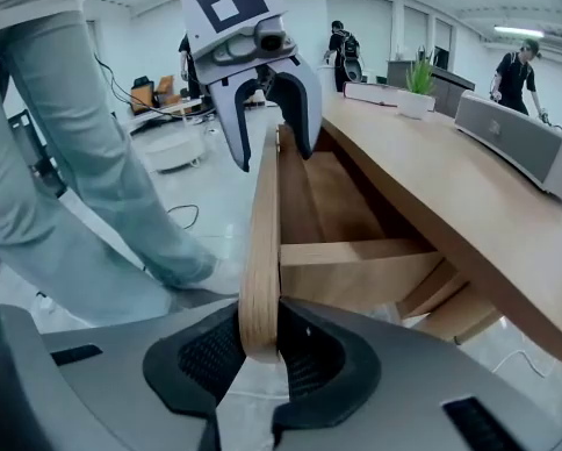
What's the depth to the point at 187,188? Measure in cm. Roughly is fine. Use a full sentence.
The camera is separated from the point at 187,188 by 98 cm.

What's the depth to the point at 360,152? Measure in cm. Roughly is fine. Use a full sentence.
The camera is separated from the point at 360,152 by 14 cm.

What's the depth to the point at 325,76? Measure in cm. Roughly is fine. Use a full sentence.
The camera is separated from the point at 325,76 by 258 cm.

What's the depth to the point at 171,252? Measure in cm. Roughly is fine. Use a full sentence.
The camera is separated from the point at 171,252 by 42 cm.

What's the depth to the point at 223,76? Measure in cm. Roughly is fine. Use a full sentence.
The camera is separated from the point at 223,76 by 13 cm.

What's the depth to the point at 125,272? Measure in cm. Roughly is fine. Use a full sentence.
The camera is separated from the point at 125,272 by 31 cm.

